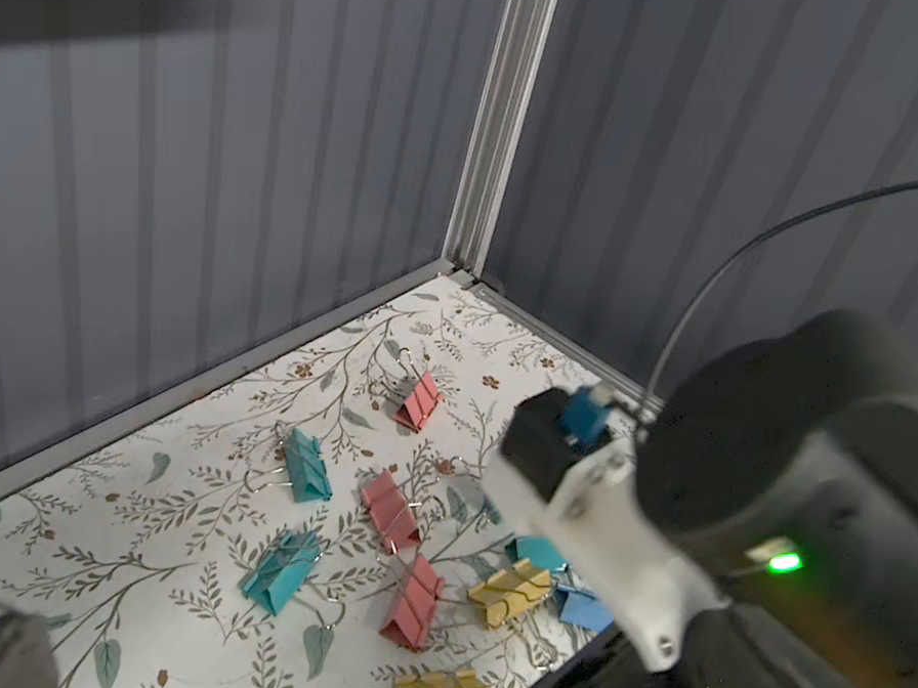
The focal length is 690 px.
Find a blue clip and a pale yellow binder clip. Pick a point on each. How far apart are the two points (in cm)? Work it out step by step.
Blue clip: pixel (282, 569), depth ≈ 43.0 cm
Pale yellow binder clip: pixel (514, 591), depth ≈ 44.2 cm
Gap in the image plane ≈ 14.9 cm
Depth gap = 44.2 − 43.0 = 1.2 cm
Distance = √(gap in the image plane² + depth gap²) = √(14.9² + 1.2²) = 14.9 cm
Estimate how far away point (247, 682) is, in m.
0.39
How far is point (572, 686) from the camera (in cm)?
22.6
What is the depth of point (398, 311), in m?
0.70
